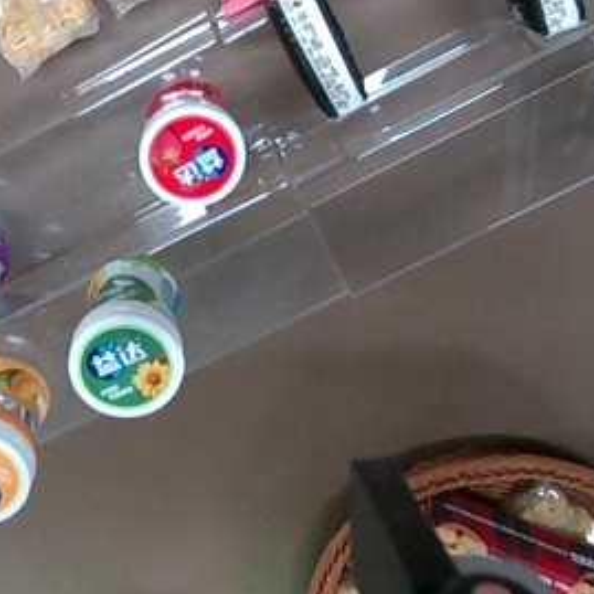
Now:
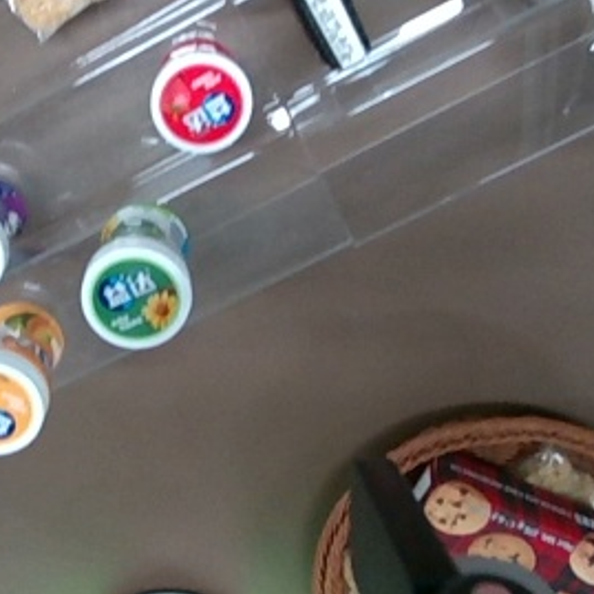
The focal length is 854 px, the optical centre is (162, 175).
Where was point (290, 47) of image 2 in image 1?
[282, 87]
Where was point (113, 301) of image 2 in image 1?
[102, 370]
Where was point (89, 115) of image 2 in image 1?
[73, 151]
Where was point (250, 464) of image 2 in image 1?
[241, 501]
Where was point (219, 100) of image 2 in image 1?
[211, 153]
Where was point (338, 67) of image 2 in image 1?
[335, 115]
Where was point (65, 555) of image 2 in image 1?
[52, 593]
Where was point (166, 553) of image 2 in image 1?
[156, 590]
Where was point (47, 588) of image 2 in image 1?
out of view
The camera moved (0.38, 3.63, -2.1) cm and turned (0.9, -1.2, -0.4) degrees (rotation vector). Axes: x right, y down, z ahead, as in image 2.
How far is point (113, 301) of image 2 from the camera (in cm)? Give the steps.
Match in image 1: (102, 370)
Lens distortion: small
Without the rotation = (102, 370) rotated by (-0.9, 1.2, 0.4) degrees = (118, 384)
Parallax in y = 384 - 301 = 83 px
Pixels from centre = 384 - 175 = 209 px
Depth = (focal length · move down - pixels from centre · move ahead) / parallax = (854 · 3.63 - 209 · (-2.1)) / 83 = (3100.02 - (-438.9)) / 83 = 3538.92 / 83 = 42.6 cm
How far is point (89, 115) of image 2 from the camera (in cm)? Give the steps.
Match in image 1: (73, 151)
Lens distortion: small
Without the rotation = (73, 151) rotated by (-0.9, 1.2, 0.4) degrees = (91, 164)
Parallax in y = 164 - 115 = 49 px
Pixels from centre = 164 - 175 = -11 px
Depth = (focal length · move down - pixels from centre · move ahead) / parallax = (854 · 3.63 - (-11) · (-2.1)) / 49 = (3100.02 - 23.1) / 49 = 3076.92 / 49 = 62.8 cm
